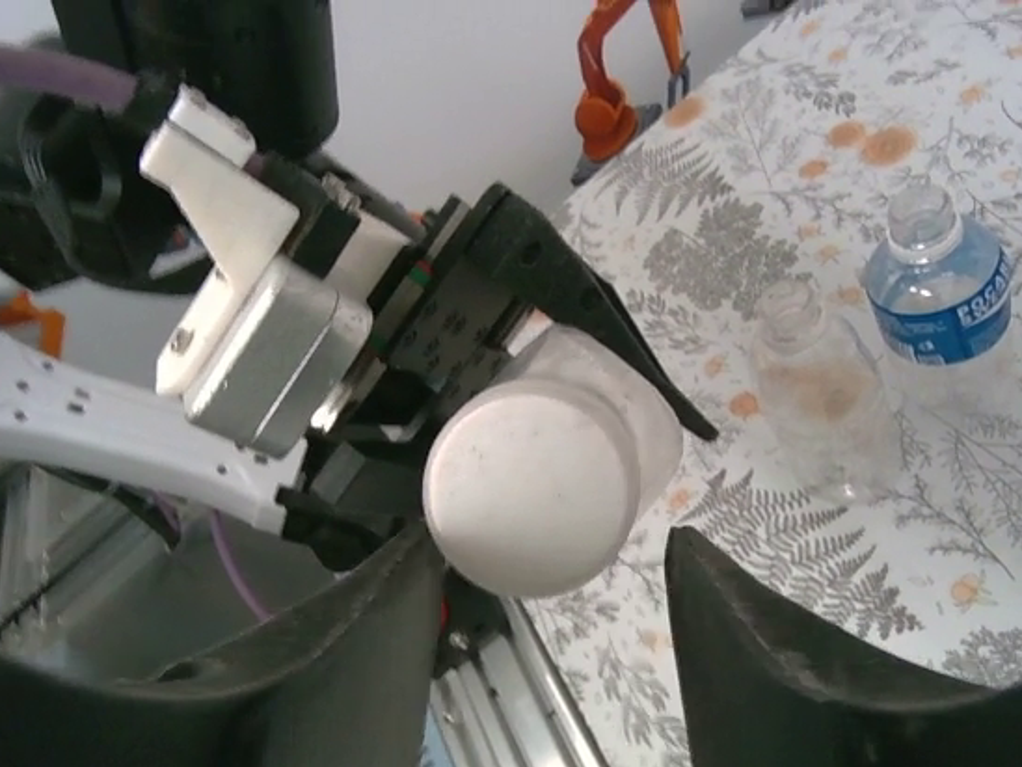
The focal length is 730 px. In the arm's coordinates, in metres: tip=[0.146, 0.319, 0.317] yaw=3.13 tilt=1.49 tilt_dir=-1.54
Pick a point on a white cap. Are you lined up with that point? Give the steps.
White cap: pixel (533, 488)
Where the gripper would land, going straight down: (555, 538)
Offset right in the image: about 0.007 m (measured parallel to the ground, though from here the point appears left of the landing spot)
Offset up in the image: about -0.001 m
Image right, in the arm's axes = (cos(yaw), sin(yaw)) = (cos(3.13), sin(3.13)) = (-1.000, 0.012)
Image up, in the arm's axes = (-sin(yaw), cos(yaw)) = (-0.012, -1.000)
Move = offset right * image right + offset up * image up = 0.007 * (-1.000, 0.012) + (-0.001) * (-0.012, -1.000) = (-0.007, 0.001) m
Goal = tip + move = (0.146, 0.319) + (-0.007, 0.001) = (0.139, 0.320) m
Length of the move = sqrt((-0.007)^2 + 0.001^2) = 0.007 m
Lined up (within 0.02 m)? 0.007 < 0.02, so yes
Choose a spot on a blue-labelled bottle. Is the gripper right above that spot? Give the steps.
Blue-labelled bottle: pixel (933, 298)
Where the gripper would land, going straight down: (555, 538)
Offset right in the image: about 0.101 m
Offset up in the image: about 0.183 m
Image right, in the arm's axes = (cos(yaw), sin(yaw)) = (cos(3.13), sin(3.13)) = (-1.000, 0.012)
Image up, in the arm's axes = (-sin(yaw), cos(yaw)) = (-0.012, -1.000)
Move = offset right * image right + offset up * image up = 0.101 * (-1.000, 0.012) + 0.183 * (-0.012, -1.000) = (-0.103, -0.182) m
Goal = tip + move = (0.146, 0.319) + (-0.103, -0.182) = (0.043, 0.137) m
Length of the move = sqrt((-0.103)^2 + (-0.182)^2) = 0.209 m
Lined up (within 0.02 m)? 0.209 >= 0.02, so no
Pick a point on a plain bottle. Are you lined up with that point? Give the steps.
Plain bottle: pixel (812, 401)
Where the gripper would land, going straight down: (555, 538)
Offset right in the image: about 0.035 m
Offset up in the image: about 0.158 m
Image right, in the arm's axes = (cos(yaw), sin(yaw)) = (cos(3.13), sin(3.13)) = (-1.000, 0.012)
Image up, in the arm's axes = (-sin(yaw), cos(yaw)) = (-0.012, -1.000)
Move = offset right * image right + offset up * image up = 0.035 * (-1.000, 0.012) + 0.158 * (-0.012, -1.000) = (-0.037, -0.158) m
Goal = tip + move = (0.146, 0.319) + (-0.037, -0.158) = (0.109, 0.161) m
Length of the move = sqrt((-0.037)^2 + (-0.158)^2) = 0.162 m
Lined up (within 0.02 m)? 0.162 >= 0.02, so no
